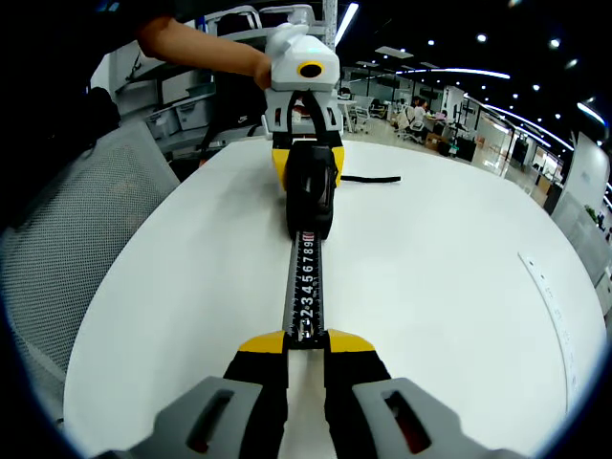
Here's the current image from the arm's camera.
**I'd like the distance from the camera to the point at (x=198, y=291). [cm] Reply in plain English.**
Roughly 14.8cm from the viewpoint.

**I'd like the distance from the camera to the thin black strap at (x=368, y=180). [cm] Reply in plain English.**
Roughly 30.5cm from the viewpoint.

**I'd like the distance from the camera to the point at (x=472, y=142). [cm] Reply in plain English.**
Roughly 321.0cm from the viewpoint.

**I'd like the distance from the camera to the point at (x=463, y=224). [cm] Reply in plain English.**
Roughly 23.8cm from the viewpoint.

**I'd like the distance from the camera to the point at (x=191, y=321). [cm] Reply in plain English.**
Roughly 12.6cm from the viewpoint.

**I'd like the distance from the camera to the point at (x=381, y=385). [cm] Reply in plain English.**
Roughly 5.2cm from the viewpoint.

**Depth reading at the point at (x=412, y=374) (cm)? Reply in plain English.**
Around 10.2cm.

